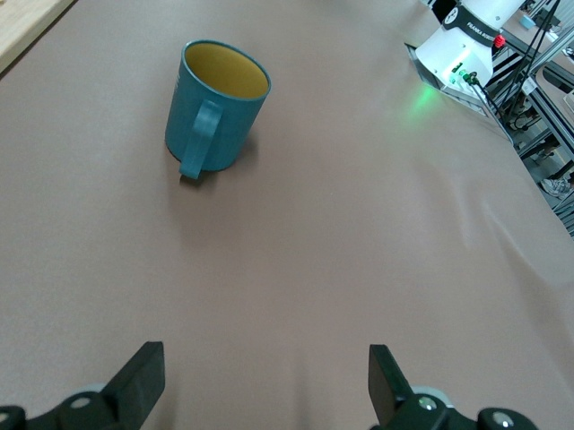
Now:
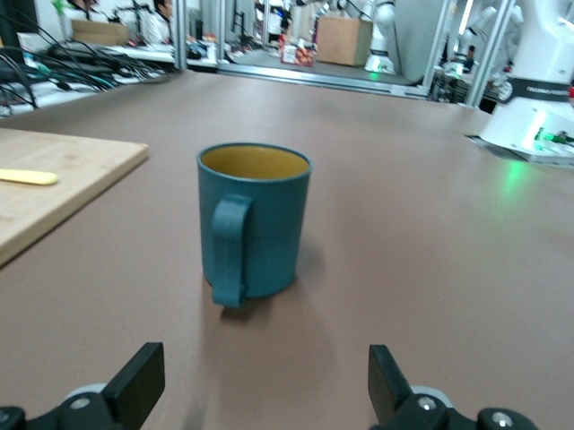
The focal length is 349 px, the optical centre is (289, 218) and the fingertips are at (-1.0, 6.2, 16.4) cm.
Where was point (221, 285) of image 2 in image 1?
[188, 164]
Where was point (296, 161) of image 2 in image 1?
[258, 75]
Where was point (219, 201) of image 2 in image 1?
[199, 107]
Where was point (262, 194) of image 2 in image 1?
[231, 107]
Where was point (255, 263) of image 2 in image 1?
[213, 150]
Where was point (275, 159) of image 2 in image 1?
[241, 65]
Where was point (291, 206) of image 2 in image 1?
[248, 117]
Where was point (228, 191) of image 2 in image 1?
[205, 97]
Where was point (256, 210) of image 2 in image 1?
[224, 116]
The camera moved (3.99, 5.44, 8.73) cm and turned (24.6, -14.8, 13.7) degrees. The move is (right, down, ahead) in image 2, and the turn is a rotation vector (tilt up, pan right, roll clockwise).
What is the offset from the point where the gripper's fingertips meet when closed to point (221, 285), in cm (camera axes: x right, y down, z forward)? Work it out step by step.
Same point in image 1: (188, 164)
Lens distortion: small
Without the rotation = (188, 164) rotated by (-24.6, 14.8, -13.7) degrees = (288, 330)
Disparity in x = 288 - 221 = 67 px
Pixels from centre = 288 - 289 = -1 px
Depth = (focal length · move right - pixels from centre · move ahead) / disparity = (349 · 3.99 - (-1) · 8.73) / 67 = (1392.51 - (-8.73)) / 67 = 1401.24 / 67 = 20.9 cm
Right of the camera = (x - centre x) · depth / focal length = (221 - 289) · 20.9 / 349 = -4.1 cm
Down from the camera = (y - centre y) · depth / focal length = (285 - 218) · 20.9 / 349 = 4.0 cm
From the fingertips = (right, down, depth) - fingertips = (-4.1, 4.0, 20.9) - (-1.0, 6.2, 16.4) = (-3.1, -2.2, 4.5) cm
Between the fingers? no
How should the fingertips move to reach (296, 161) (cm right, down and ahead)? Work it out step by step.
Same point in image 1: (258, 75)
Lens distortion: small
Without the rotation = (258, 75) rotated by (-24.6, 14.8, -13.7) degrees = (335, 231)
Disparity in y = 231 - 161 = 70 px
Pixels from centre = 231 - 218 = 13 px
Depth = (focal length · move down - pixels from centre · move ahead) / disparity = (349 · 5.44 - 13 · 8.73) / 70 = (1898.56 - 113.49) / 70 = 1785.07 / 70 = 25.5 cm
Right of the camera = (x - centre x) · depth / focal length = (296 - 289) · 25.5 / 349 = 0.5 cm
Down from the camera = (y - centre y) · depth / focal length = (161 - 218) · 25.5 / 349 = -4.2 cm
From the fingertips = (right, down, depth) - fingertips = (0.5, -4.2, 25.5) - (-1.0, 6.2, 16.4) = (1.5, -10.4, 9.1) cm
Between the fingers? no
